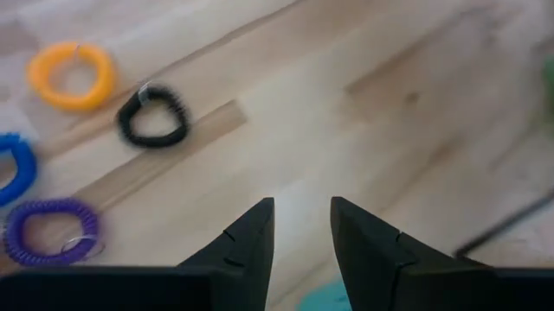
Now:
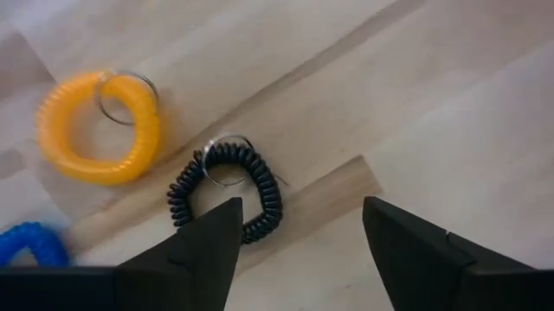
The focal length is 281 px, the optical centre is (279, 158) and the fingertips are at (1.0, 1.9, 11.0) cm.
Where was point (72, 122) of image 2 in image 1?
[53, 70]
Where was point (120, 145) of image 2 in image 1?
[86, 86]
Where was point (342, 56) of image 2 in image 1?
[226, 44]
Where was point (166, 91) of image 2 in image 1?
[120, 56]
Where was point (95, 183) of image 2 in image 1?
[65, 109]
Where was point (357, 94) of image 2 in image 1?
[233, 65]
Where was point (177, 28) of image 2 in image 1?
[130, 23]
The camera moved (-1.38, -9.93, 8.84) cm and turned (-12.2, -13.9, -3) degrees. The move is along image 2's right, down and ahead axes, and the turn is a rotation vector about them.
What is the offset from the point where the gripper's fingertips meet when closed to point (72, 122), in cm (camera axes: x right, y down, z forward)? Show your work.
Match in image 1: (53, 70)
Lens distortion: small
Without the rotation = (53, 70) rotated by (12.2, 13.9, 3) degrees = (140, 8)
Shift in y = 8 - 122 = -114 px
Pixels from centre = 8 - 158 = -150 px
Depth = (focal length * move down - pixels from centre * move ahead) / shift = (281 * (-9.93) - (-150) * 8.84) / (-114) = (-2790.33 - (-1326)) / (-114) = -1464.33 / (-114) = 12.8 cm
Right of the camera ≈ -9.6 cm
Down from the camera ≈ -1.7 cm
From the fingertips = (right, down, depth) - fingertips = (-9.6, -1.7, 12.8) - (1.0, 1.9, 11.0) = (-10.6, -3.6, 1.8) cm
If I closed now, would that point be between the fingertips? no
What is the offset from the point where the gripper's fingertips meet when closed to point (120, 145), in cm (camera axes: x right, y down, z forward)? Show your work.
Match in image 1: (86, 86)
Lens distortion: small
Without the rotation = (86, 86) rotated by (12.2, 13.9, 3) degrees = (168, 23)
Shift in y = 23 - 145 = -122 px
Pixels from centre = 23 - 158 = -135 px
Depth = (focal length * move down - pixels from centre * move ahead) / shift = (281 * (-9.93) - (-135) * 8.84) / (-122) = (-2790.33 - (-1193.4)) / (-122) = -1596.93 / (-122) = 13.1 cm
Right of the camera = (x - centre x) * depth / focal length = (120 - 279) * 13.1 / 281 = -7.4 cm
Down from the camera = (y - centre y) * depth / focal length = (145 - 158) * 13.1 / 281 = -0.6 cm
From the fingertips = (right, down, depth) - fingertips = (-7.4, -0.6, 13.1) - (1.0, 1.9, 11.0) = (-8.4, -2.5, 2.1) cm
If I closed now, would that point be between the fingertips? no
